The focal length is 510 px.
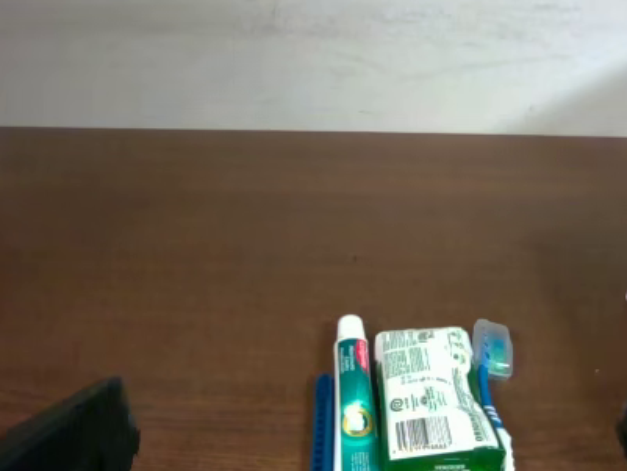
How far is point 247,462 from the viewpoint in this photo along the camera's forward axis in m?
0.271

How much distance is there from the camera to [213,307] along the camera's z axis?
37.4 cm

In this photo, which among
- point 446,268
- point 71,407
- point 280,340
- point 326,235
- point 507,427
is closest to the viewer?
point 71,407

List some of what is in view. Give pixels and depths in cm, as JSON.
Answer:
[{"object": "plain white wall", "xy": [349, 33], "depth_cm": 55.7}]

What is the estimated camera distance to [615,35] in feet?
1.664

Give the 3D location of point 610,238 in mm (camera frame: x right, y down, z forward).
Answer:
(254, 3, 404)

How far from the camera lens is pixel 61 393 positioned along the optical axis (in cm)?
32.2

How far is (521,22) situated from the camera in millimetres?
518

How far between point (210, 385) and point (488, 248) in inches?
9.38

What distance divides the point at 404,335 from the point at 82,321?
8.84 inches

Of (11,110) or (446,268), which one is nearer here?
(446,268)

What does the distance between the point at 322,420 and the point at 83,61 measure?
0.538 m

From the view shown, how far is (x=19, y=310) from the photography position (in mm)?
388

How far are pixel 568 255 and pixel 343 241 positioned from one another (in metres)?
0.186

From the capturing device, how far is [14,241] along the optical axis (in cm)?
46.6

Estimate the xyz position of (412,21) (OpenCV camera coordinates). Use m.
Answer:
(0.108, -0.234, 0.537)

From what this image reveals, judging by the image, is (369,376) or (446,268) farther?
(446,268)

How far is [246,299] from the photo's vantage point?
379 mm
